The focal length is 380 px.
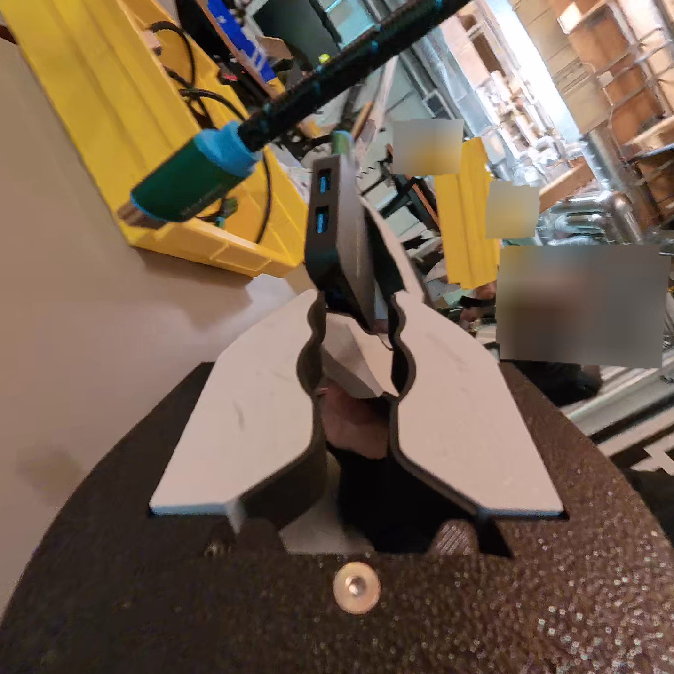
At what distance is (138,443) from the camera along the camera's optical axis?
0.08 m

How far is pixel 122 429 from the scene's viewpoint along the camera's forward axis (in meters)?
0.21

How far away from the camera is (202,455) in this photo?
0.238ft

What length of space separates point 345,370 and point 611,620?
0.12 meters

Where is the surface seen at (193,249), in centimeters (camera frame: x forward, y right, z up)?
(32.6, -12.0, 7.4)

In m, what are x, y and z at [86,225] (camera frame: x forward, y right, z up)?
(0.277, -0.175, 0.079)

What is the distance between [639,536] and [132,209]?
155 millimetres

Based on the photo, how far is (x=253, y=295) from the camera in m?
0.45

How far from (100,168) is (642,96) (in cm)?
465.9

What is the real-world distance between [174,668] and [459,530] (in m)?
0.04

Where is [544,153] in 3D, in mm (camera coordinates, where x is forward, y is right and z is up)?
(4229, 2430, 2140)

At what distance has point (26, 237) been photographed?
0.23 m

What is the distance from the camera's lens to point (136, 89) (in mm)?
287

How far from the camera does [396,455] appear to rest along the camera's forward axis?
0.07 m

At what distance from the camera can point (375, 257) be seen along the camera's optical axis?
0.687 feet

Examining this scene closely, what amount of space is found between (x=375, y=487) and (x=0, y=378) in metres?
0.25

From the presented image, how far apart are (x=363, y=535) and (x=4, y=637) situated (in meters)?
0.34

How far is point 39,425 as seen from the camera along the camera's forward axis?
0.579ft
